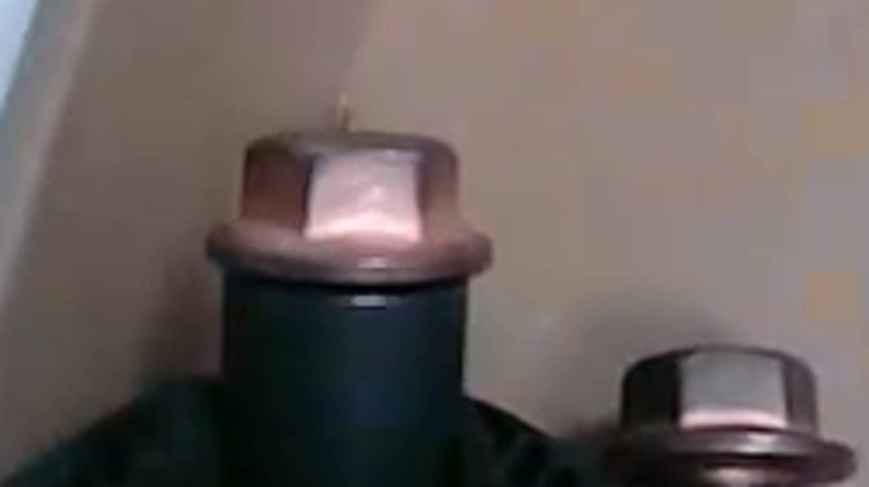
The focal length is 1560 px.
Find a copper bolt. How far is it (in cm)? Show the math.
Location: (345, 206)
Endpoints: (349, 133), (349, 283)
Span in pixels = 283 - 133 = 150 px
Actual span ~ 1.3 cm
Distance = focal length * actual span / span in pixels = 1560 * 1.3 / 150 = 13.5 cm
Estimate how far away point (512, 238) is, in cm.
18.2
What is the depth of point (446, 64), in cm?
19.2
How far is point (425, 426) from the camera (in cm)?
12.9
